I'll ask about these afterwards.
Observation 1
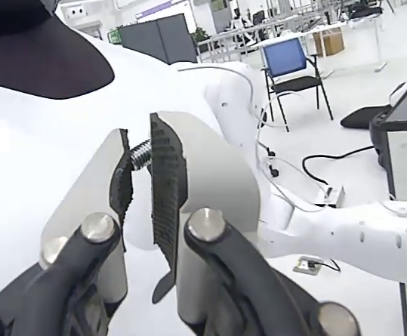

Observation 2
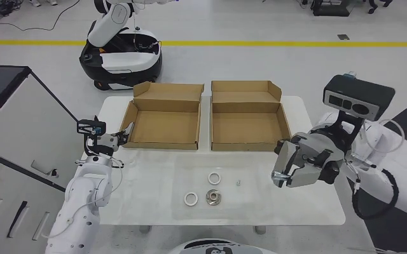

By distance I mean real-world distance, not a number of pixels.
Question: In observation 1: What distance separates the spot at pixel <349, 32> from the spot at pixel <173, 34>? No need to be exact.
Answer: 2.3 m

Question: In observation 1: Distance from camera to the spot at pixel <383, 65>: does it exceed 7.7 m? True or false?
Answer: false

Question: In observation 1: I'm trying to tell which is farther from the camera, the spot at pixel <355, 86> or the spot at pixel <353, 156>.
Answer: the spot at pixel <355, 86>

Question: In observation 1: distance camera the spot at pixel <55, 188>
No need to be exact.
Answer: 0.2 m

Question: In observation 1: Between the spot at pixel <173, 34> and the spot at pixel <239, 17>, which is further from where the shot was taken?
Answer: the spot at pixel <239, 17>

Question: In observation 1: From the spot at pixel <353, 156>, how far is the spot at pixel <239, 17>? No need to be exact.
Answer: 3.6 m

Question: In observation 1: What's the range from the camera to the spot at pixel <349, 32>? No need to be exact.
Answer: 4.7 m

